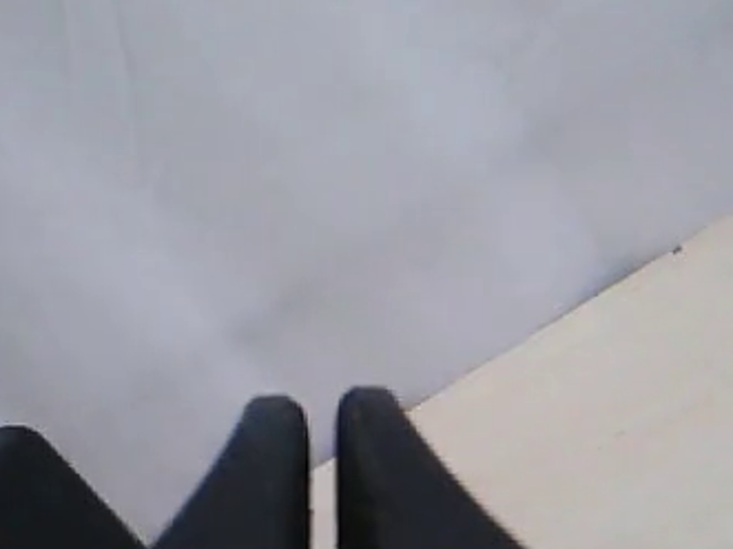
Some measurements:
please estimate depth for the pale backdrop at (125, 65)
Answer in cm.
67.6 centimetres
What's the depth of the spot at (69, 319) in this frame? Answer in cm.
72.8 centimetres
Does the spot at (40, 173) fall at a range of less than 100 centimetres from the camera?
yes
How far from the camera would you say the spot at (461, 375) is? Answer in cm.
76.4 centimetres
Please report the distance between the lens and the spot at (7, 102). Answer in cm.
67.7 centimetres
